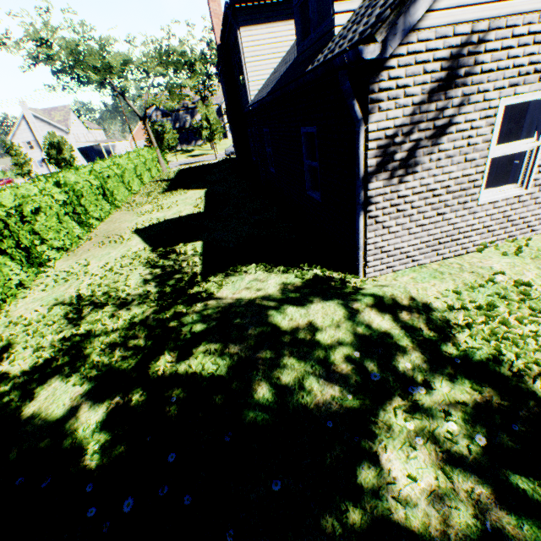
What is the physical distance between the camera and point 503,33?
3613 millimetres

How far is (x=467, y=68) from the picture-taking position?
3.72 metres

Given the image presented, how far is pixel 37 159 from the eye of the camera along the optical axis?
53.6m

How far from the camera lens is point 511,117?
4.51m

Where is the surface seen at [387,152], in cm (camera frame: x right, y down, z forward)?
(174, -175, 402)

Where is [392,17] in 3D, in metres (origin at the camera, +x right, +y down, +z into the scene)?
(1.29, -2.68, 2.87)

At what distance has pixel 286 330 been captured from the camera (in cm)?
371

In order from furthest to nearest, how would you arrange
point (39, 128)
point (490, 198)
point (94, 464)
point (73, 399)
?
point (39, 128) → point (490, 198) → point (73, 399) → point (94, 464)

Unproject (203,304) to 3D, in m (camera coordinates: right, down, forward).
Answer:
(-1.25, 0.64, 5.05)

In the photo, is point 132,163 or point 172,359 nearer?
point 172,359

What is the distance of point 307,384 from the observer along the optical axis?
3039 mm

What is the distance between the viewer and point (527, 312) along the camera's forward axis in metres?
3.41

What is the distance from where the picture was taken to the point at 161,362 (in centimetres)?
377

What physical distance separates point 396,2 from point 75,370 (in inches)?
242

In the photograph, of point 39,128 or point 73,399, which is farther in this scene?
point 39,128

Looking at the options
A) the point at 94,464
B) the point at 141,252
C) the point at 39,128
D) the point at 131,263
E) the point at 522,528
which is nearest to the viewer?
the point at 522,528

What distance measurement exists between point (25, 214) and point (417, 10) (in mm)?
10373

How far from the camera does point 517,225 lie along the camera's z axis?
5.17 meters

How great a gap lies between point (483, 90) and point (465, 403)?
167 inches

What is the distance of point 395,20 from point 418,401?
4064 millimetres

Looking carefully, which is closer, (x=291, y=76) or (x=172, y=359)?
(x=172, y=359)

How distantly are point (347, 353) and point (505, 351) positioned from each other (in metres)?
1.81

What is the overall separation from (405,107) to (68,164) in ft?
140
